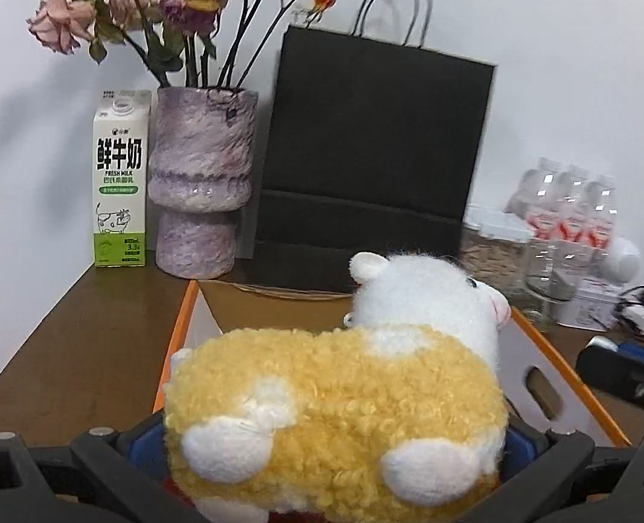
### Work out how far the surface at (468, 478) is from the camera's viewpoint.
The surface at (468, 478) sits about 8.7 cm away.

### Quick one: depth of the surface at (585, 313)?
Around 59.1 cm.

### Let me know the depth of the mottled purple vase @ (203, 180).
Around 50.9 cm.

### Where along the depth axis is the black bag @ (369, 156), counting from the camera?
Looks like 52.7 cm.

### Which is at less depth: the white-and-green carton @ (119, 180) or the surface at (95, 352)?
I'd say the surface at (95, 352).

